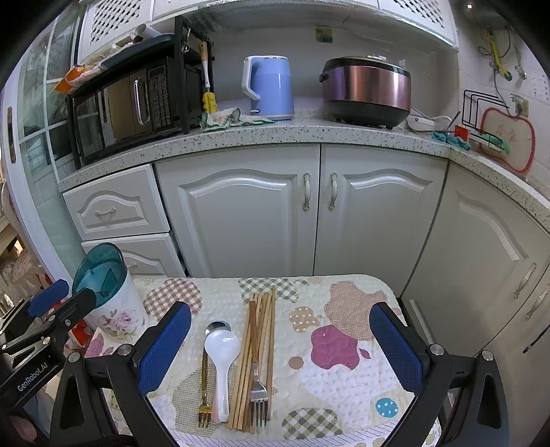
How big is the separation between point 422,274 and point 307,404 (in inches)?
28.83

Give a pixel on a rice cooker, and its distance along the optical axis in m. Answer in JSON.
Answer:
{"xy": [368, 91], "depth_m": 0.442}

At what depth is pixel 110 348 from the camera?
0.855 ft

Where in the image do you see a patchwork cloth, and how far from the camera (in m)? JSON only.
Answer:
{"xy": [344, 382], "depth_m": 0.234}

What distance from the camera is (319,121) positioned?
1.907 ft

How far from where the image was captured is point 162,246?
1.962 feet

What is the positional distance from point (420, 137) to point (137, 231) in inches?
37.44

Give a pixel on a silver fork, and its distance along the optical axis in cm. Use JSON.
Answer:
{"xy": [259, 401], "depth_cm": 21.8}

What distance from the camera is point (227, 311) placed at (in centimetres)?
34.6

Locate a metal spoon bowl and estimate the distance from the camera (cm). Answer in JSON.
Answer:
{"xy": [217, 326], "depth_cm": 30.5}

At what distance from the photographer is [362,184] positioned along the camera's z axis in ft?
1.77

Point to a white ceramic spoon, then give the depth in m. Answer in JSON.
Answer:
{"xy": [222, 358], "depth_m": 0.266}

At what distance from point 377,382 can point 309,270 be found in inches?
20.19

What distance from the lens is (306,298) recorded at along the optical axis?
36.3cm

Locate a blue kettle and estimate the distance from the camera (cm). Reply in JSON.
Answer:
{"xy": [270, 88], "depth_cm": 55.9}

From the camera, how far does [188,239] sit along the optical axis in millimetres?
627

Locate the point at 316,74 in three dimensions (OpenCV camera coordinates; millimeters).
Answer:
(169, -737, 697)

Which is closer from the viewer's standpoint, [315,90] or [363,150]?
[363,150]

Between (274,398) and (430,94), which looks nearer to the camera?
(274,398)

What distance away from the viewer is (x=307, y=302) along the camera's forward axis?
35.6cm

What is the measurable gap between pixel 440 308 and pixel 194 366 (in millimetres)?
779

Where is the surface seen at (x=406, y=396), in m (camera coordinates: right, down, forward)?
(0.178, 0.211, 0.193)

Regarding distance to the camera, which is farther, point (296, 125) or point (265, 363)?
point (296, 125)
